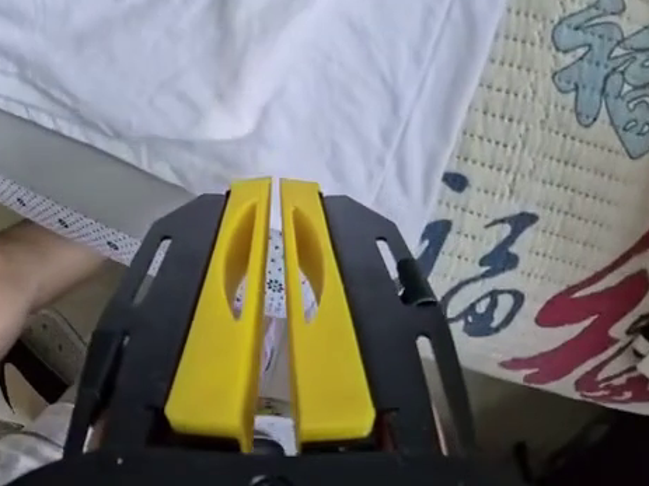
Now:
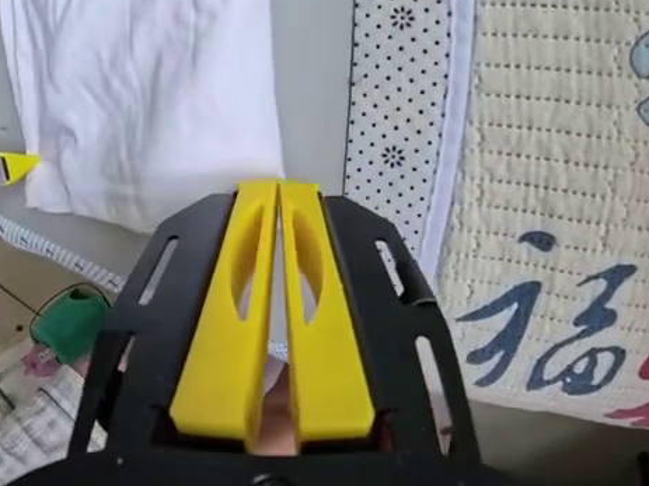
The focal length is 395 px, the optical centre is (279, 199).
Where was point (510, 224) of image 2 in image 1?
[429, 162]
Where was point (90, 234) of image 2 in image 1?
[7, 143]
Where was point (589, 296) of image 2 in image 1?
[494, 238]
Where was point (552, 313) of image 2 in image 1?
[460, 251]
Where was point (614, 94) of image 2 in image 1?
[534, 61]
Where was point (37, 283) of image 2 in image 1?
out of view
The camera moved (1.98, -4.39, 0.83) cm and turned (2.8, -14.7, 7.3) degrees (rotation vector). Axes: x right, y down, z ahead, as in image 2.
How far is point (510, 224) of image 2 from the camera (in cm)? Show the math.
Same point in image 1: (429, 162)
Lens distortion: too large to triangulate
Estimated depth ≈ 20.8 cm
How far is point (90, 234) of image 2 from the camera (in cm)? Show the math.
Same point in image 1: (7, 143)
Lens distortion: too large to triangulate
Estimated depth ≈ 37.3 cm
